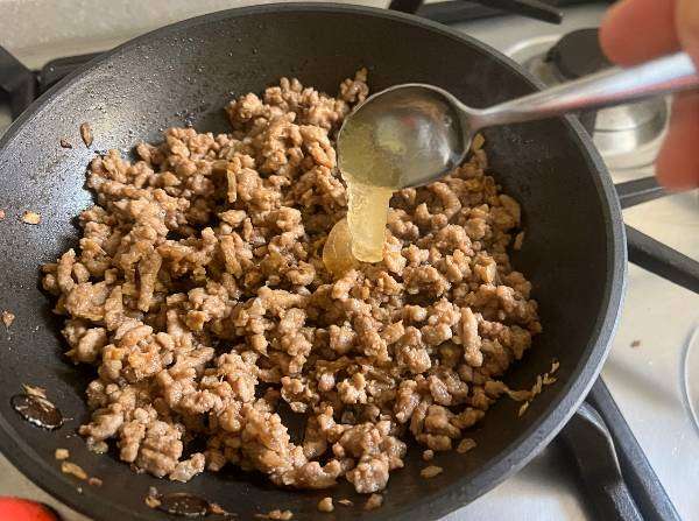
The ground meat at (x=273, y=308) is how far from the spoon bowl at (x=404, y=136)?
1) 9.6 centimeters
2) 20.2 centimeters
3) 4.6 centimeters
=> 1
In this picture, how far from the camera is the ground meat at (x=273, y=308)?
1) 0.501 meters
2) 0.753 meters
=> 1
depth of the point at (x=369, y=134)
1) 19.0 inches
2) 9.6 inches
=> 1
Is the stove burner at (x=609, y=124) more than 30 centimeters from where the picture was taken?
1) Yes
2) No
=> 1
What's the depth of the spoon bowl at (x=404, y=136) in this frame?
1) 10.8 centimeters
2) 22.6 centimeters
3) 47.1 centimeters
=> 3
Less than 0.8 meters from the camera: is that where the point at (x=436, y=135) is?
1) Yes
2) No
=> 1
